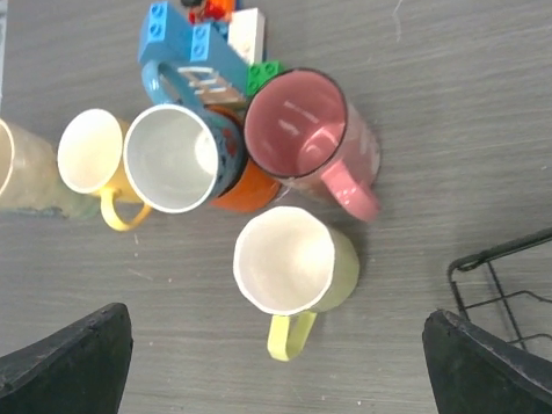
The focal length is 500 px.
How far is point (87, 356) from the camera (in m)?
0.116
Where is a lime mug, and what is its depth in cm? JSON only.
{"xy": [292, 262], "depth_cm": 38.3}
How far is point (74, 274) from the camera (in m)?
0.606
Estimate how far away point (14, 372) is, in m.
0.092
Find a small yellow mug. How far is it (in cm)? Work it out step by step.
Pixel: (92, 153)
Edge pixels: (84, 113), (115, 228)
Size in pixels = √((115 - 84)² + (228 - 113)²) = 119 px
Actual size ≈ 11.6 cm
Distance = focal length · actual size / size in pixels = 500 · 11.6 / 119 = 48.7 cm
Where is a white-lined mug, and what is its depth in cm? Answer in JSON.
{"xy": [171, 157], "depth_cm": 40.5}
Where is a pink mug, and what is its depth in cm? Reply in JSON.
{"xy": [305, 132], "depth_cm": 48.1}
